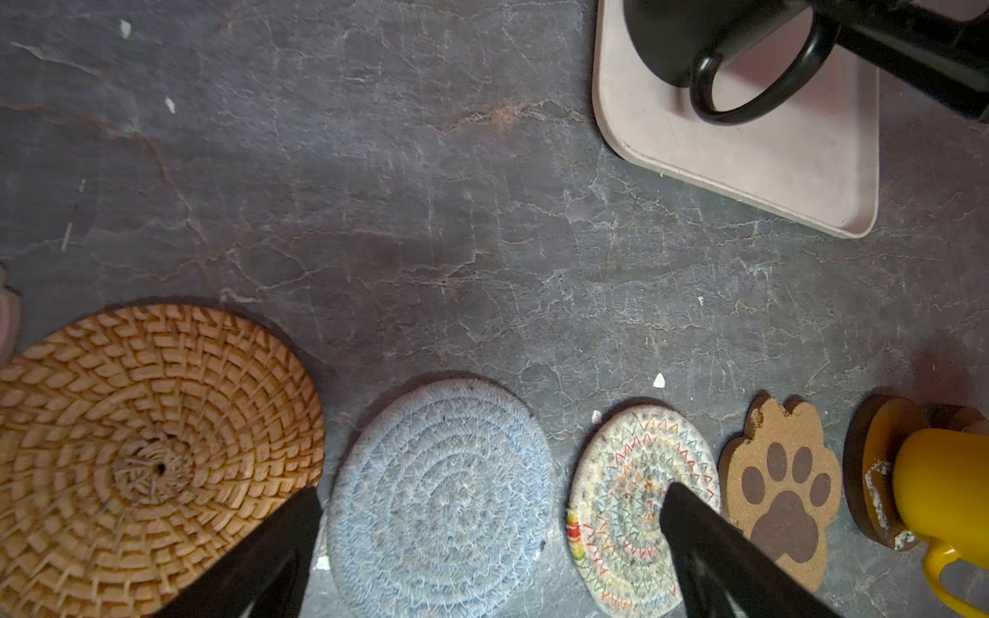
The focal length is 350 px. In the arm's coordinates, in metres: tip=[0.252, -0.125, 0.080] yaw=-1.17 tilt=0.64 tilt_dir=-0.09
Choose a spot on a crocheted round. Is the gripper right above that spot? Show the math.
Crocheted round: at (438, 529)
Spot straight below the gripper: (436, 440)
Gap right in the image ≈ 0.001 m
Gap up in the image ≈ -0.035 m
Image right, in the arm's axes = (cos(yaw), sin(yaw)) = (cos(-1.17), sin(-1.17)) = (0.390, -0.921)
Image up, in the arm's axes = (-sin(yaw), cos(yaw)) = (0.921, 0.390)
Move = gap right × image right + gap up × image up = 0.001 × (0.390, -0.921) + (-0.035) × (0.921, 0.390) = (-0.032, -0.015) m
Target = tip + move = (0.252, -0.125) + (-0.032, -0.015) = (0.220, -0.140) m
Length of the move = √((-0.032)² + (-0.015)²) = 0.035 m
Lined up (within 0.02 m)? 0.035 ≥ 0.02, so no
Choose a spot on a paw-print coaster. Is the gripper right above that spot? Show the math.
Paw-print coaster: at (778, 466)
Spot straight below the gripper: (436, 440)
Gap right in the image ≈ 0.229 m
Gap up in the image ≈ -0.036 m
Image right, in the arm's axes = (cos(yaw), sin(yaw)) = (cos(-1.17), sin(-1.17)) = (0.390, -0.921)
Image up, in the arm's axes = (-sin(yaw), cos(yaw)) = (0.921, 0.390)
Move = gap right × image right + gap up × image up = 0.229 × (0.390, -0.921) + (-0.036) × (0.921, 0.390) = (0.056, -0.225) m
Target = tip + move = (0.252, -0.125) + (0.056, -0.225) = (0.308, -0.350) m
Length of the move = √(0.056² + (-0.225)²) = 0.232 m
Lined up (within 0.02 m)? 0.232 ≥ 0.02, so no
